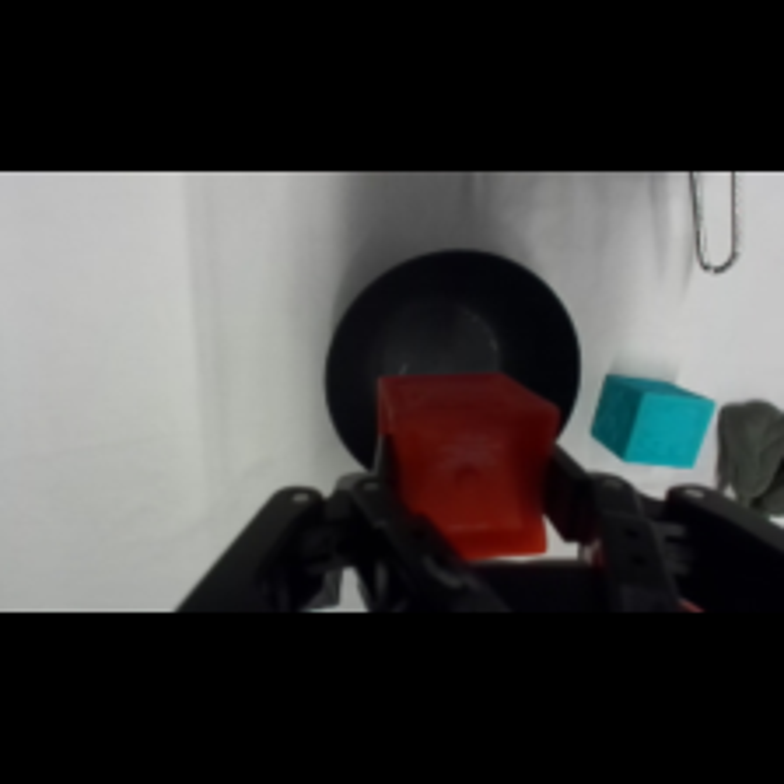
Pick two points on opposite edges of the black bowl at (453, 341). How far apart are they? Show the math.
Physical size ≈ 16.7 cm
Edges: (328, 373), (568, 322)
Size in the image = √((568 − 328)² + (373 − 322)²) = 245 px
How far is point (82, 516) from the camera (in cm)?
37.5
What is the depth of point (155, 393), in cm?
34.7
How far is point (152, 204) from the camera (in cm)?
30.8
